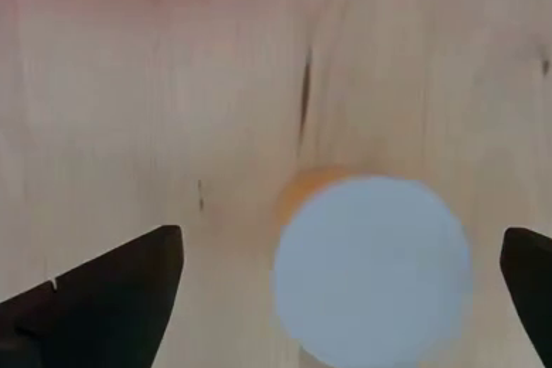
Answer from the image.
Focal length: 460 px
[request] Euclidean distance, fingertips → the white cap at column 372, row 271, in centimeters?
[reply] 1.3
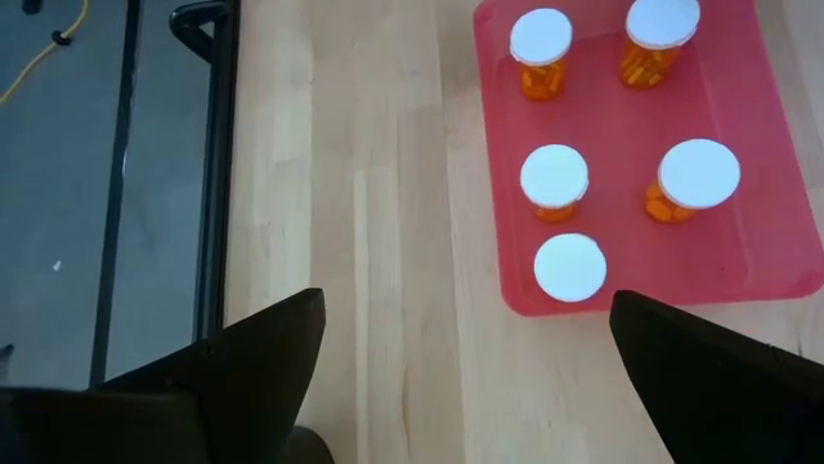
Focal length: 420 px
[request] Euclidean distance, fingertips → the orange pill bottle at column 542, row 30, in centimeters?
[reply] 28.6
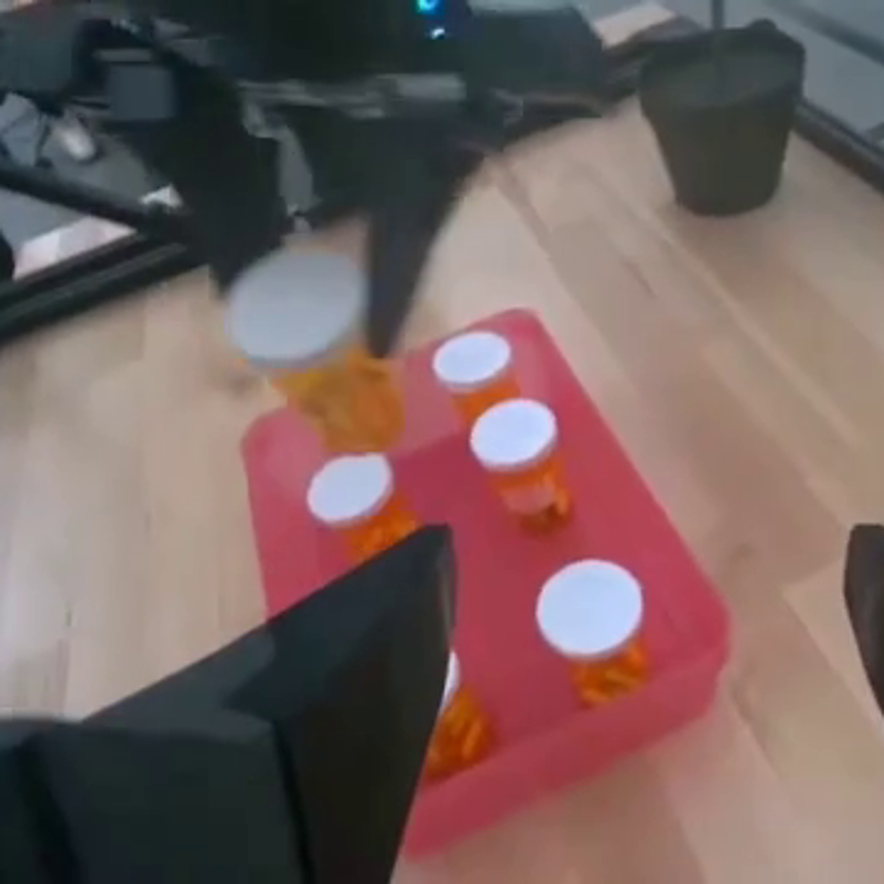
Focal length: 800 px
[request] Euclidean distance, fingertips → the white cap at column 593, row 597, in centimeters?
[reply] 23.7
